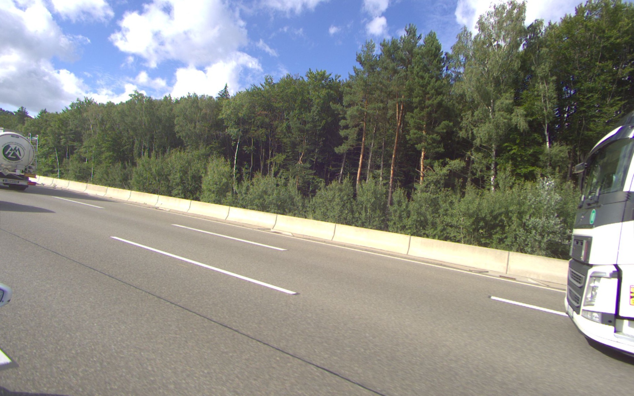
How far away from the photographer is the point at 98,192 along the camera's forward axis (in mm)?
26811

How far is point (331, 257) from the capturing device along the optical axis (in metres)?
10.3

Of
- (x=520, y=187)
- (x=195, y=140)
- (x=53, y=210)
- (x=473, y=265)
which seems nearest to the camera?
(x=473, y=265)

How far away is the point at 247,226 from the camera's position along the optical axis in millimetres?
17006

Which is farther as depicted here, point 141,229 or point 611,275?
point 141,229

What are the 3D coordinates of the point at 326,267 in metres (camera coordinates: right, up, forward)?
(0.21, -1.53, 8.55)

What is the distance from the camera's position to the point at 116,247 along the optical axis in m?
7.49

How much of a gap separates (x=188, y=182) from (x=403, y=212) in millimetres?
32213

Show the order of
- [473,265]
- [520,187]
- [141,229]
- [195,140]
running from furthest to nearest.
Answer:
[195,140] → [520,187] → [473,265] → [141,229]

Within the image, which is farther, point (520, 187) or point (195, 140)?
point (195, 140)

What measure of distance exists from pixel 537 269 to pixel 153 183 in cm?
5102

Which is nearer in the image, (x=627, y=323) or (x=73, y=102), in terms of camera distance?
(x=627, y=323)

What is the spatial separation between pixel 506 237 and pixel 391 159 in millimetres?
21968

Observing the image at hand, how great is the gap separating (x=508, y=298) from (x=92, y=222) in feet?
41.0

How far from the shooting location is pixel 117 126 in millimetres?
66341

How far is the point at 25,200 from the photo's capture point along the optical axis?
50.0ft

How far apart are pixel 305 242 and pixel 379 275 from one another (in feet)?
18.5

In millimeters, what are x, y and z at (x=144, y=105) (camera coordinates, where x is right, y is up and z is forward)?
(-30304, 17073, 56836)

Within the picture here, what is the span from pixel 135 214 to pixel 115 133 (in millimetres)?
55583

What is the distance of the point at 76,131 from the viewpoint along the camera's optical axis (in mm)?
71691

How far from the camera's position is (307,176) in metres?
47.4

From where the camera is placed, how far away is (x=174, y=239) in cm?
976

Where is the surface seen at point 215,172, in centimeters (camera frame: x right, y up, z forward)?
(-1462, 465, 4620)
